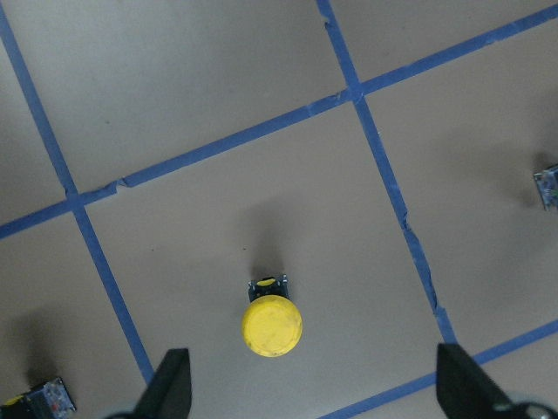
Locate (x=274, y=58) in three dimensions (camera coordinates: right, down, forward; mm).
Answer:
(-5, -119, 319)

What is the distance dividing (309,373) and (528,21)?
329mm

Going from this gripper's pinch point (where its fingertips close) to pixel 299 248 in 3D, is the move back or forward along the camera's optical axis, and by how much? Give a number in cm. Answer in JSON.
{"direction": "forward", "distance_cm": 16.5}

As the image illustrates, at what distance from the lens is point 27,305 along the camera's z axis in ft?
1.07

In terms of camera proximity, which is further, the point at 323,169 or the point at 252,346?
the point at 323,169

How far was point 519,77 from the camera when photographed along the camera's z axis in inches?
12.56

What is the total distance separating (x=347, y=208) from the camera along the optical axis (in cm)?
32.3

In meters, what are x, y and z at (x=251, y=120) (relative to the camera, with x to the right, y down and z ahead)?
(-0.023, -0.070, 0.321)

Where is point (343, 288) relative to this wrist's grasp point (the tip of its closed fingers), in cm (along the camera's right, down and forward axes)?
(3.8, 0.6, 16.6)

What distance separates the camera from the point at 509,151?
321mm

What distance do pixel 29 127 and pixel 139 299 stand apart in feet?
0.53

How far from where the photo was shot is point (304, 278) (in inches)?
12.82

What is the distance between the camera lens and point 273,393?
0.33 meters

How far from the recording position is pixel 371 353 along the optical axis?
328 millimetres

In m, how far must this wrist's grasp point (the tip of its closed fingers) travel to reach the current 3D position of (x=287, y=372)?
0.18

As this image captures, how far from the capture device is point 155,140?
0.32 meters

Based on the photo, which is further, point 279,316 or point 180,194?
point 180,194

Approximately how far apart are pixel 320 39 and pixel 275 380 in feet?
0.90

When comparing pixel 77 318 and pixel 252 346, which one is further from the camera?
pixel 77 318

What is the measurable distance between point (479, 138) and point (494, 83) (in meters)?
0.04

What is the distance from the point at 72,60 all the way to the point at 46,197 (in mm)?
110

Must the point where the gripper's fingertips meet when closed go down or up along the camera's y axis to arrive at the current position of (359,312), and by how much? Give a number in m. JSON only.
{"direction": "down", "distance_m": 0.025}

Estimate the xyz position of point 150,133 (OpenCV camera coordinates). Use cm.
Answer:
(-10.3, -6.0, 32.1)

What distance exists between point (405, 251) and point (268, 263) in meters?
0.11

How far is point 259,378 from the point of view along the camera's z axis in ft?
1.08
